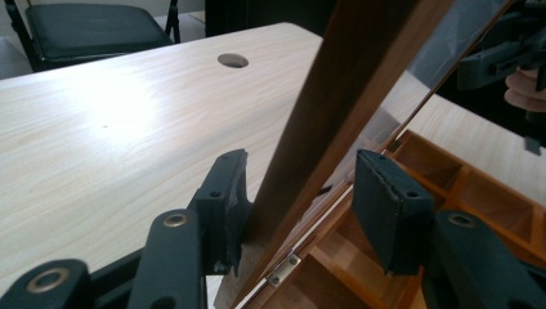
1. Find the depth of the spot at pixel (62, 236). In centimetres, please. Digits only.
20.4
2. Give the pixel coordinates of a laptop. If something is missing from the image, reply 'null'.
null
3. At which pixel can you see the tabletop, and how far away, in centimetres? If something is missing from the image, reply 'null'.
(110, 104), 31.7 centimeters
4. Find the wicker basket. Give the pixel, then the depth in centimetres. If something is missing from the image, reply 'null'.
null
